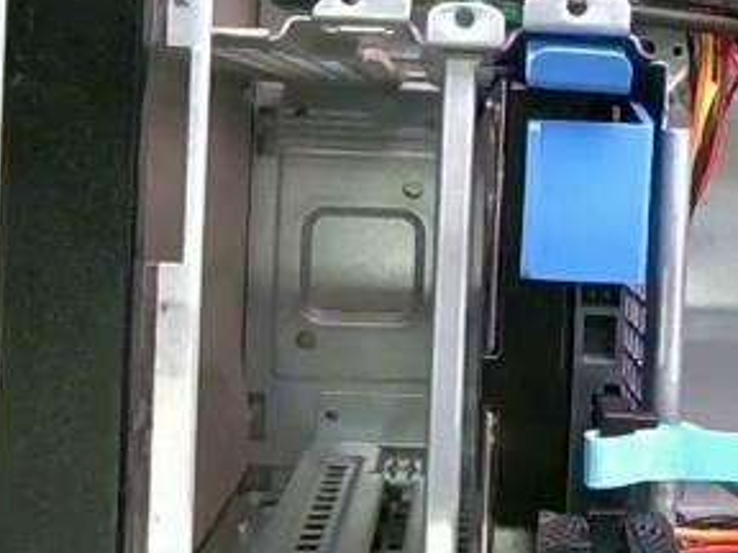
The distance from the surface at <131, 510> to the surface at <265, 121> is 18.0 centimetres.
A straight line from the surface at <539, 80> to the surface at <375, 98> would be 15.8 centimetres long.
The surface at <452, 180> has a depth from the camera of 16.6 centimetres.
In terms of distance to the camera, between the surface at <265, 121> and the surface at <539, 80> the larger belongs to the surface at <265, 121>.
